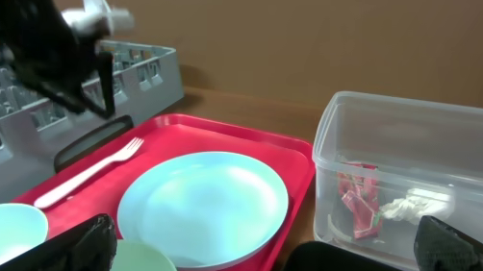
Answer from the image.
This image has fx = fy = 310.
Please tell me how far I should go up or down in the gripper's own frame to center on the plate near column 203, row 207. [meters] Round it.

down: 0.17 m

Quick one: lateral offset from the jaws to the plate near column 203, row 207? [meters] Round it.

left: 0.07 m

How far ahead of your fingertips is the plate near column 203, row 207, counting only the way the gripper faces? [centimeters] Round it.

about 21 cm

